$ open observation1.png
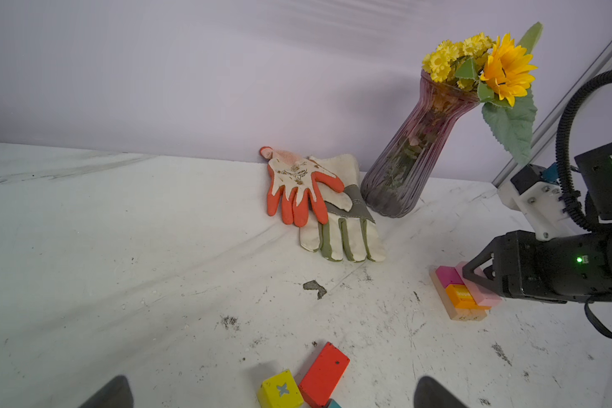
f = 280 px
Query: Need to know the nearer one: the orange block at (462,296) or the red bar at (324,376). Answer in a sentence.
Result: Between the orange block at (462,296) and the red bar at (324,376), the lens is nearest to the red bar.
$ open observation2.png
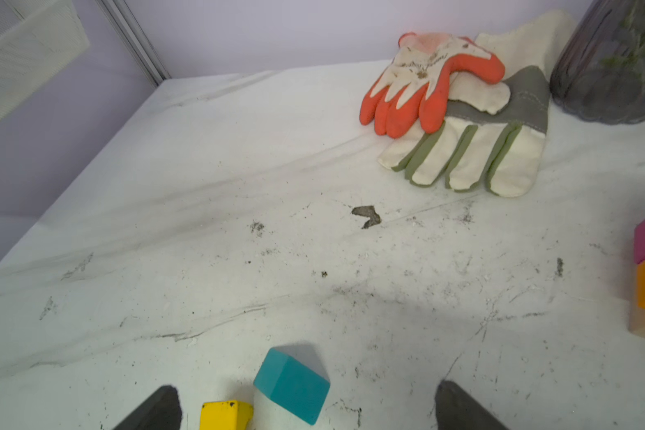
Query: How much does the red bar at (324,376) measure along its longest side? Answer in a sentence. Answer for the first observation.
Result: The estimated length of the red bar at (324,376) is 0.061 metres.
